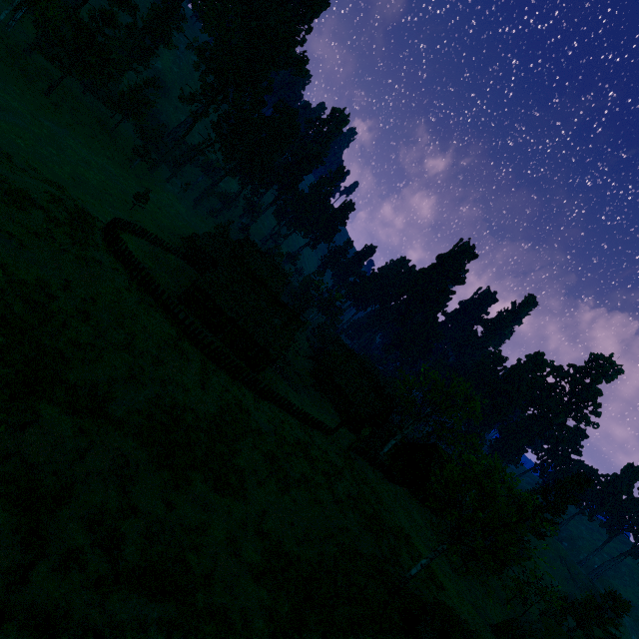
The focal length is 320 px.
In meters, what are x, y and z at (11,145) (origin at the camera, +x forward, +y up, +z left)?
(27.25, 14.86, 26.27)

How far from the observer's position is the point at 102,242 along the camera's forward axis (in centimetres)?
2511

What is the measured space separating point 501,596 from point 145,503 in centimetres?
6658

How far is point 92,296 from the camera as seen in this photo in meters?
18.4

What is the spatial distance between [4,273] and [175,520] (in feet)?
45.4

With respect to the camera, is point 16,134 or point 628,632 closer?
point 16,134

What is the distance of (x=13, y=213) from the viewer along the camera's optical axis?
17.9 m

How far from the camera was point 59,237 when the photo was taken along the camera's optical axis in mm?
19422

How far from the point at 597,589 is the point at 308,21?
15242 centimetres

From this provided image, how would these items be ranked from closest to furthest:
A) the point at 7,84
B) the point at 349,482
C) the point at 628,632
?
the point at 349,482 → the point at 7,84 → the point at 628,632

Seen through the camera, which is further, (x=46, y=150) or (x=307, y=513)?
(x=46, y=150)

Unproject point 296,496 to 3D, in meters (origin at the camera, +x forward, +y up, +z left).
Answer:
(21.36, -11.85, 1.57)

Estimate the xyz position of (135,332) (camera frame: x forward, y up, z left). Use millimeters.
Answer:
(18953, -800, 10928)

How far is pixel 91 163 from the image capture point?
134 feet

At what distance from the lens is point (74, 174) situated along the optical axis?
3416 centimetres

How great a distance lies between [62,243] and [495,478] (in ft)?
98.1

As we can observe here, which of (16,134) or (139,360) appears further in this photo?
(16,134)

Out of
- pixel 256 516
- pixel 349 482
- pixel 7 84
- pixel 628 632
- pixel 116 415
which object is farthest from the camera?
pixel 628 632

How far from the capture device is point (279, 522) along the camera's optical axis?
18.1 m

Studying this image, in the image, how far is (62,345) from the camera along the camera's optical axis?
14.8m

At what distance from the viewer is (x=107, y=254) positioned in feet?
78.2

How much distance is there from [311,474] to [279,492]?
5.25m

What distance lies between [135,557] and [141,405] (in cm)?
723
